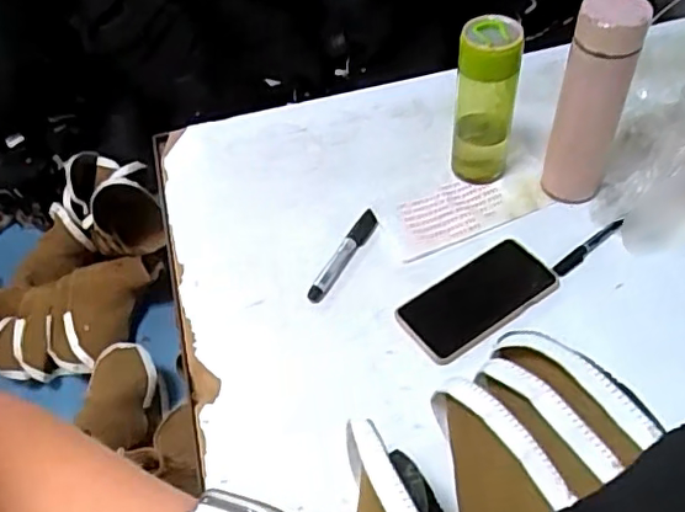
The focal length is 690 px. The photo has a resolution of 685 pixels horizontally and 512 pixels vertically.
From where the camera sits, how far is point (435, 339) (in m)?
0.685

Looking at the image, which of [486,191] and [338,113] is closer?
[486,191]

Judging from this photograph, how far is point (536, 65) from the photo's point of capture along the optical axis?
38.38 inches

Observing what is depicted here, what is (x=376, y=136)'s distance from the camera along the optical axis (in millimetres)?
916

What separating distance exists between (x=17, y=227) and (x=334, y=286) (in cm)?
143.7

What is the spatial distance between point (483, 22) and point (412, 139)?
21.1 centimetres

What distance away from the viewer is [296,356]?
2.269ft

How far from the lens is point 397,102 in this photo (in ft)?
3.095

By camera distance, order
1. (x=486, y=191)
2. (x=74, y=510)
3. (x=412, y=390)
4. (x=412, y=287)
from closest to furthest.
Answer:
(x=74, y=510), (x=412, y=390), (x=412, y=287), (x=486, y=191)

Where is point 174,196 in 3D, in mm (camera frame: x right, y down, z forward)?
(-206, -73, 846)

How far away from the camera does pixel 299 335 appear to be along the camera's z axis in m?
0.702

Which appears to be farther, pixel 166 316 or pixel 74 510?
pixel 166 316

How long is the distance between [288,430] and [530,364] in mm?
255

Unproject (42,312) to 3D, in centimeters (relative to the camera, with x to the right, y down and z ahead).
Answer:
(-68.0, 12.7, 156.1)

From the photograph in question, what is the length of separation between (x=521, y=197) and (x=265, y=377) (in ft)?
1.204

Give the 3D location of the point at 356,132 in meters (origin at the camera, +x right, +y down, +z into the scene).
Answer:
(0.019, -0.165, 0.920)

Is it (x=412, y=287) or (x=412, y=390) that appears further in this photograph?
(x=412, y=287)

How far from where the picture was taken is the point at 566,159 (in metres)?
0.768

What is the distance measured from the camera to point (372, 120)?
3.053ft

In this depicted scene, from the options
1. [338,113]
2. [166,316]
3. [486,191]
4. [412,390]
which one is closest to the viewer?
[412,390]

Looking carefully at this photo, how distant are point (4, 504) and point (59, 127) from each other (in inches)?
63.13

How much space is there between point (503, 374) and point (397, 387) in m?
0.161

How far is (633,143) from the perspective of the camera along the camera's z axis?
0.825 meters
